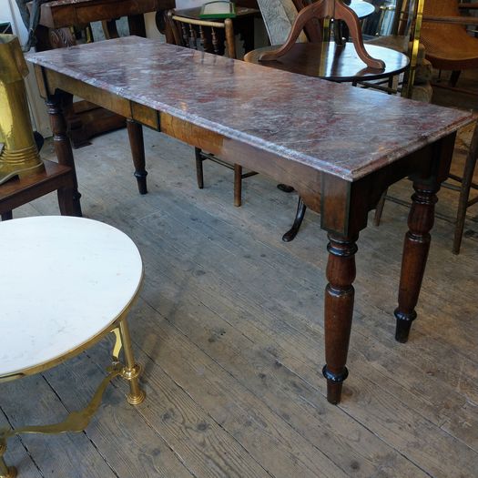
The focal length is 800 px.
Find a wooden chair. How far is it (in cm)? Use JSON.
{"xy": [214, 45], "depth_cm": 371.3}
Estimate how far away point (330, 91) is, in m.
2.892
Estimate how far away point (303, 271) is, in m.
3.538
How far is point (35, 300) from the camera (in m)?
2.473
